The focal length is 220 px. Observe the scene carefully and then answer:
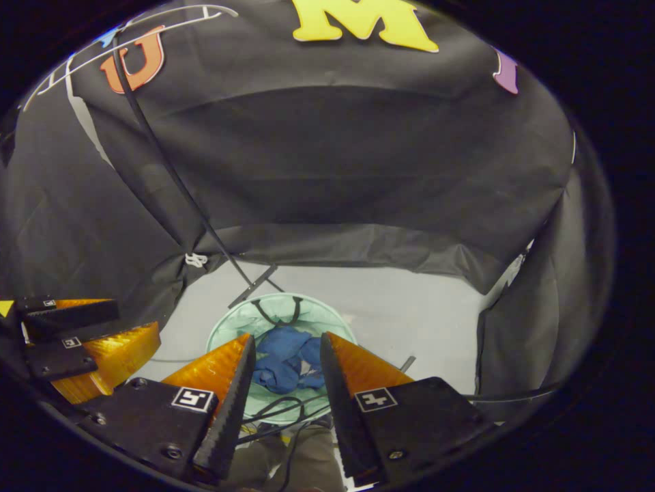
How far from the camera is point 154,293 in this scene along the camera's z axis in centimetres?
85.1

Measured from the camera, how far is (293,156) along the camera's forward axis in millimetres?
574

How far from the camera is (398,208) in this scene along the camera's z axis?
0.73 meters

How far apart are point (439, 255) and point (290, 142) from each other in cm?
69.2

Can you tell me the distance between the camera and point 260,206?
731mm

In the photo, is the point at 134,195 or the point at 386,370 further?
the point at 134,195

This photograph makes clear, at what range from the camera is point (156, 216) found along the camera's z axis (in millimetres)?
677

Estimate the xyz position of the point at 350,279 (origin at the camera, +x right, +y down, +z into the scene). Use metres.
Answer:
(0.090, 0.143, 0.832)

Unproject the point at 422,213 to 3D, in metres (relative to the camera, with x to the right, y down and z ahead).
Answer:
(0.352, -0.133, 0.742)

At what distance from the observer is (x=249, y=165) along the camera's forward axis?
0.58 metres

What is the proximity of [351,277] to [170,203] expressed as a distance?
765 millimetres

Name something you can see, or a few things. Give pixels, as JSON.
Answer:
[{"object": "hamper", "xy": [232, 328]}]

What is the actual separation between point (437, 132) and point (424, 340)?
714 millimetres

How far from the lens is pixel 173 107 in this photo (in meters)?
0.34

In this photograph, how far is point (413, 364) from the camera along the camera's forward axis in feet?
1.92

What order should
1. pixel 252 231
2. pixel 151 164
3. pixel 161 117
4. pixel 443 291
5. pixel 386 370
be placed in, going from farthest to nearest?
pixel 252 231
pixel 443 291
pixel 151 164
pixel 161 117
pixel 386 370

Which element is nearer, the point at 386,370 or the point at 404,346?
the point at 386,370

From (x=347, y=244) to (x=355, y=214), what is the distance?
0.16 metres
